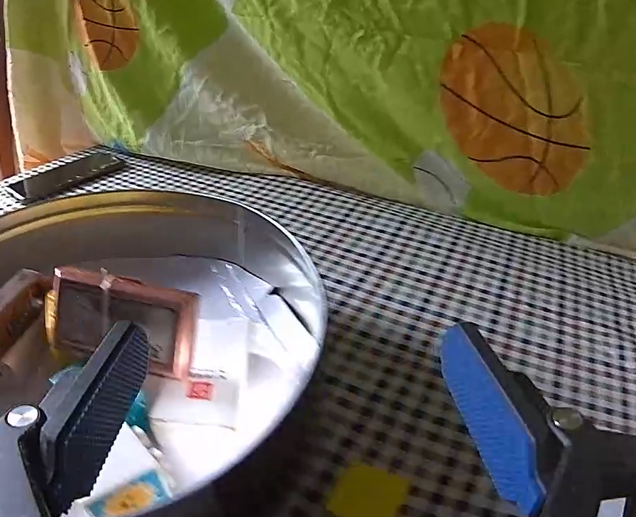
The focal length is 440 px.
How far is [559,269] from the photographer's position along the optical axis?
369mm

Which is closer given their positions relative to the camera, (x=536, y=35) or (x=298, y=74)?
(x=536, y=35)

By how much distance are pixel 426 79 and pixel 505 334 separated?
0.777ft

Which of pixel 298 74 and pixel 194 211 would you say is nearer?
pixel 194 211

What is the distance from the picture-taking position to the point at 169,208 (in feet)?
1.05

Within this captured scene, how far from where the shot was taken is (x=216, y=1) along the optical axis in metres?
0.42

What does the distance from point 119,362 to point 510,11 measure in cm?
38.6

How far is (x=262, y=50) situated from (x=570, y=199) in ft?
1.17

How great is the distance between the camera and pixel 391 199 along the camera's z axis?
1.584 feet

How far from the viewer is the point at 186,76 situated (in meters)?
0.47

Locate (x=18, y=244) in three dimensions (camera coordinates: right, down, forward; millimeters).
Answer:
(-228, -4, 278)

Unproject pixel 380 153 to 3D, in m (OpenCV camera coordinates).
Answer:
(0.066, -0.110, 0.449)

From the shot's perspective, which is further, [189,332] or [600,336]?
[600,336]

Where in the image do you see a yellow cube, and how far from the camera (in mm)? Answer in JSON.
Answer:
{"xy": [367, 498], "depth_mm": 165}

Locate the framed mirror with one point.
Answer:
(149, 312)

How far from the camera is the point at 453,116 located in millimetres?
382

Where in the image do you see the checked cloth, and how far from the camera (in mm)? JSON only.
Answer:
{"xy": [573, 302], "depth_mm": 328}

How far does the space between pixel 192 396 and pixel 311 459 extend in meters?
0.07

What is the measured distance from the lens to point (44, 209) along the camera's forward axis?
0.939 ft

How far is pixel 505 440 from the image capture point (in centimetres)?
7.6
